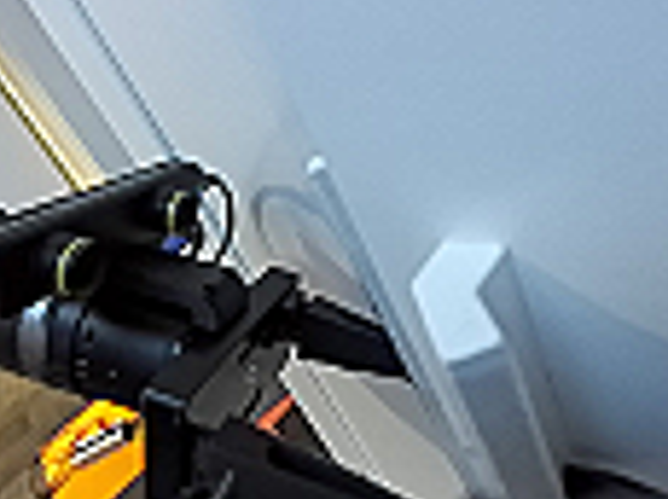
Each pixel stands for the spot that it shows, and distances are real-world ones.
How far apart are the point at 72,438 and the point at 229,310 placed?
2167 millimetres

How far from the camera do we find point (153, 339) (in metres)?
0.18

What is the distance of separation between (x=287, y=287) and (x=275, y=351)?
27mm

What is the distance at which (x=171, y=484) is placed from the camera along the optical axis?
0.524ft

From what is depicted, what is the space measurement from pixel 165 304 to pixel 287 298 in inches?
2.01

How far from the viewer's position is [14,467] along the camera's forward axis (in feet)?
6.40

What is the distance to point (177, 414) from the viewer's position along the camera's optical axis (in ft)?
0.51

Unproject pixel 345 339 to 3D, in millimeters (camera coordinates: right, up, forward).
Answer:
(5, -39, 217)

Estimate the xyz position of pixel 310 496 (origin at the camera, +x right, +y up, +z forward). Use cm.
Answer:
(-0.6, -6.7, 13.7)

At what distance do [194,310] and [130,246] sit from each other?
0.127 ft

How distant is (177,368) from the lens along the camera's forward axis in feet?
0.55

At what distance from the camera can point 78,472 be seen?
1.80 metres

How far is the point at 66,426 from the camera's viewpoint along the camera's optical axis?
2.08 meters

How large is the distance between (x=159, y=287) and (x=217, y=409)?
49 mm

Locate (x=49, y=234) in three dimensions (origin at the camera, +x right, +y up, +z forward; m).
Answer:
(-0.094, 0.005, 0.163)

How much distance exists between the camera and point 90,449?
1.86 meters

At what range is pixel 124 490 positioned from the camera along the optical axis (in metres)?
1.65

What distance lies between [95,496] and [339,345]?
1848 mm
